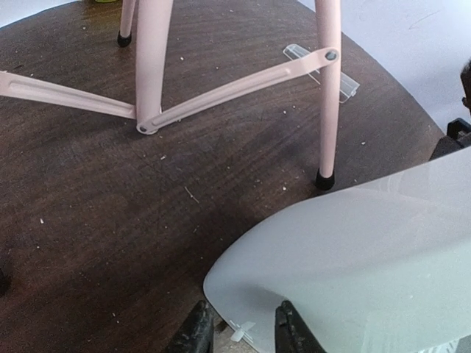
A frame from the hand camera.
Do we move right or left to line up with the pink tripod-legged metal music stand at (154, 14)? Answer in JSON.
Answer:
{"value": "left"}
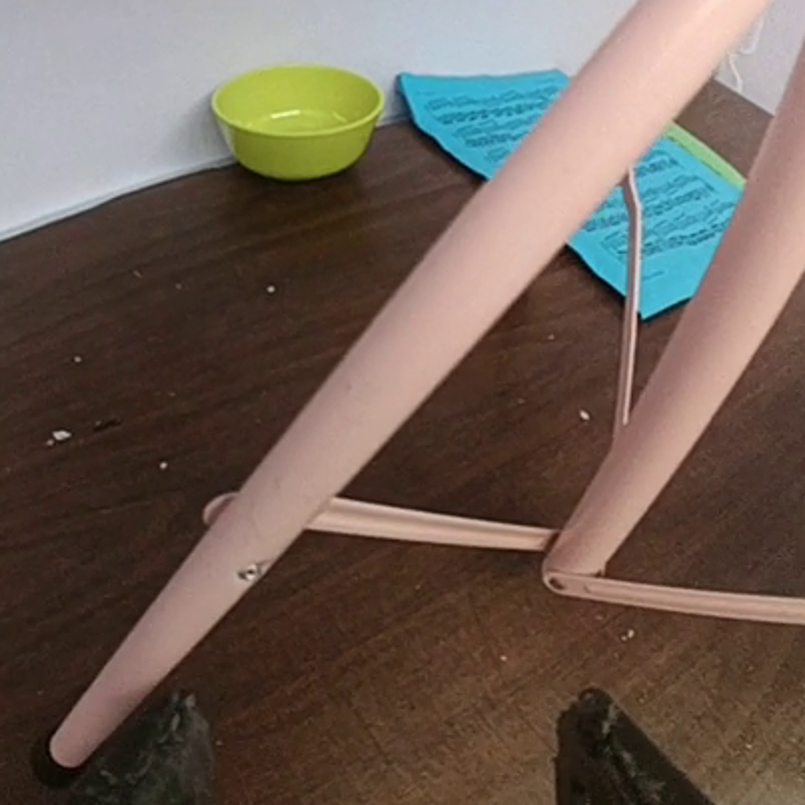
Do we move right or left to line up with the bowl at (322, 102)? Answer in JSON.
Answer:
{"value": "left"}
